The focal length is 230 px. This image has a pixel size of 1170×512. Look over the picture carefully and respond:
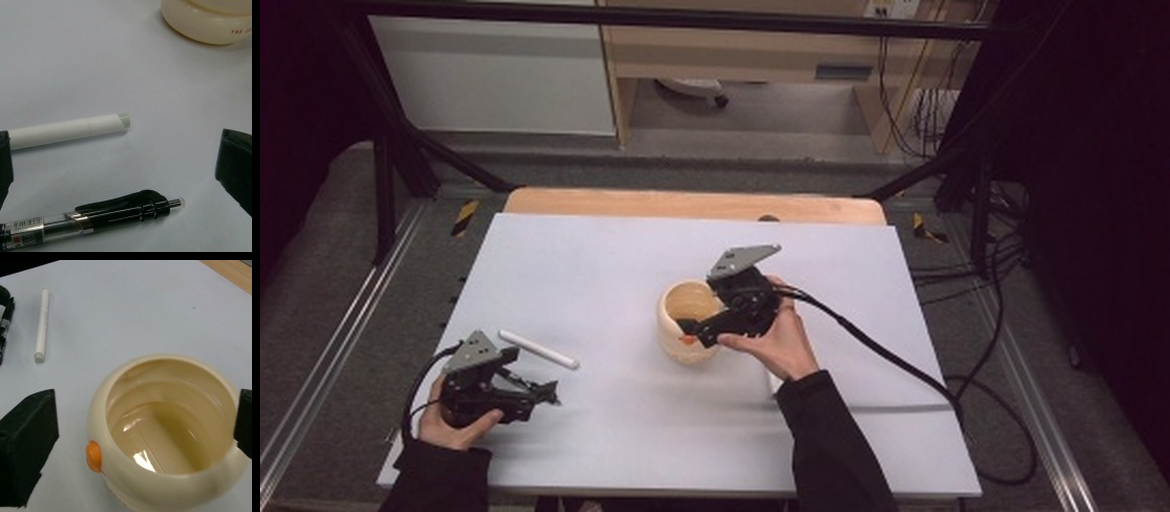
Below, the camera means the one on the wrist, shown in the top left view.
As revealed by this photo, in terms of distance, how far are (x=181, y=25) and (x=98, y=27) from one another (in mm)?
83

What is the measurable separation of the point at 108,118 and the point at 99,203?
2.23 inches

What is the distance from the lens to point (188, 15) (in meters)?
0.23

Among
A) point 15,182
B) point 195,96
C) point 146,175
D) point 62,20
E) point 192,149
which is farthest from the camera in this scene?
point 62,20

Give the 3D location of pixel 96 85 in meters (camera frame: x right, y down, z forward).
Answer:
(-0.025, -0.033, 0.184)

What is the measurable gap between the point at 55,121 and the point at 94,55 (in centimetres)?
8.3

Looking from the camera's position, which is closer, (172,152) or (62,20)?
(172,152)

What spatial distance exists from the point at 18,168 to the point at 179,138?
4.42 inches

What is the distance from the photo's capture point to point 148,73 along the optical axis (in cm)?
20.6

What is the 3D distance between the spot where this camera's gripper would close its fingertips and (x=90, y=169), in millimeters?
37

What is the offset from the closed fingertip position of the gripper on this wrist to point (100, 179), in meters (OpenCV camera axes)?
(-0.008, 0.026, 0.025)

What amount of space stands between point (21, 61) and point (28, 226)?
0.450 feet

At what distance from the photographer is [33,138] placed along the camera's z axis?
0.443 ft

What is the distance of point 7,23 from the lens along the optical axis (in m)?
0.21

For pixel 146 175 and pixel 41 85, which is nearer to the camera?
pixel 146 175

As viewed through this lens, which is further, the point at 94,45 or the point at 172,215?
the point at 94,45

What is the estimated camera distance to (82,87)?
0.592 feet

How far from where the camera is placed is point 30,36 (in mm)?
205

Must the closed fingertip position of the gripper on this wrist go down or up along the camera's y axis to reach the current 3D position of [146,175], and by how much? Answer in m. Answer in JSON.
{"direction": "down", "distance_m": 0.024}

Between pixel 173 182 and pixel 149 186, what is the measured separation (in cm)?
1.6

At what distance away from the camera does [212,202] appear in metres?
0.15

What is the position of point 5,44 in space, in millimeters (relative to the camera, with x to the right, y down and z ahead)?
(-109, -74, 192)

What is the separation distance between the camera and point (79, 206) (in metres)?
0.12

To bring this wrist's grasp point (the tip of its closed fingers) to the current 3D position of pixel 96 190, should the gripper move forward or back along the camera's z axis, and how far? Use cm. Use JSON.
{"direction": "forward", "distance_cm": 2.1}

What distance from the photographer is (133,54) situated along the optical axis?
8.63 inches

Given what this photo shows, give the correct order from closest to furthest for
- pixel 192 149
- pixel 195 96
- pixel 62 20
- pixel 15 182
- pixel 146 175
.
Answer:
pixel 15 182
pixel 146 175
pixel 192 149
pixel 195 96
pixel 62 20

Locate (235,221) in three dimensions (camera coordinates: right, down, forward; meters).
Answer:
(0.063, 0.055, 0.144)
